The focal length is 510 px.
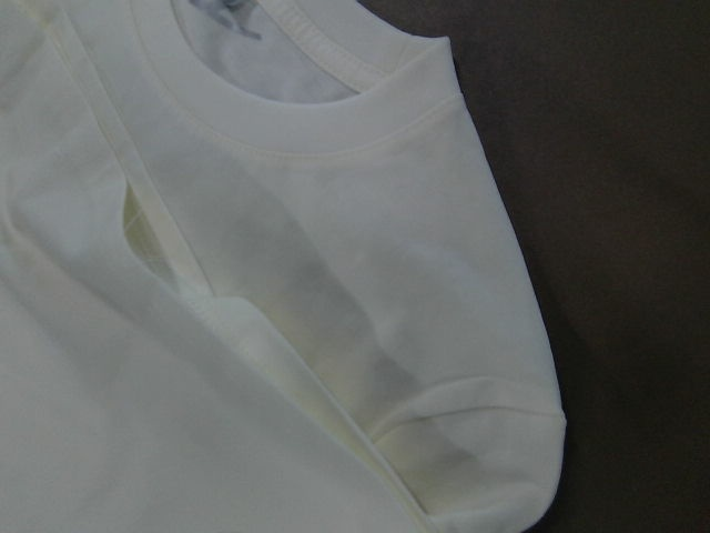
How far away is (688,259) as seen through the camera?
16.1cm

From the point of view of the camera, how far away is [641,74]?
0.556 feet

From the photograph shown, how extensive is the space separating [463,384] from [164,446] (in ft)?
0.420

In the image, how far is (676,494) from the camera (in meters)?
0.158

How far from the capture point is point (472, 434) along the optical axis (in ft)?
0.582

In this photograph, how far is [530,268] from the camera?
176mm

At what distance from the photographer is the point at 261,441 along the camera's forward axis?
0.201 meters

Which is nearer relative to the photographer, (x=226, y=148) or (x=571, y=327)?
(x=571, y=327)

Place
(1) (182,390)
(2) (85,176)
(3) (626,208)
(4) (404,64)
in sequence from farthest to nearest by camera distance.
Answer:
(2) (85,176) → (1) (182,390) → (4) (404,64) → (3) (626,208)

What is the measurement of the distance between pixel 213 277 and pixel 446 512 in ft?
0.416

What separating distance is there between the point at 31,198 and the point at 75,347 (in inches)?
3.01

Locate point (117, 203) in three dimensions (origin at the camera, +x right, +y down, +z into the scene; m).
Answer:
(-0.108, -0.028, 0.232)

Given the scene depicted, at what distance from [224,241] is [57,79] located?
0.121 m

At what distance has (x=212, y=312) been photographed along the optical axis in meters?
0.211

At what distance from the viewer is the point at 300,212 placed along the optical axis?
0.204 metres

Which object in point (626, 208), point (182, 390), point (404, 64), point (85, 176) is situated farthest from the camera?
point (85, 176)

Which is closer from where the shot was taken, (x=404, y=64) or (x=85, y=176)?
(x=404, y=64)

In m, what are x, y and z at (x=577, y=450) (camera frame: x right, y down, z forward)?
(0.072, 0.061, 0.168)

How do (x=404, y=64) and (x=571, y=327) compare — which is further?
(x=404, y=64)

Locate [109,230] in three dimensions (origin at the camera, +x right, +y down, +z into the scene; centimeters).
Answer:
(-11.2, -1.6, 23.1)

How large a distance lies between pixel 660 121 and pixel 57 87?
0.839ft

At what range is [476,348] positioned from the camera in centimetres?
17.9

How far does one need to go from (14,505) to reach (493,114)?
272mm
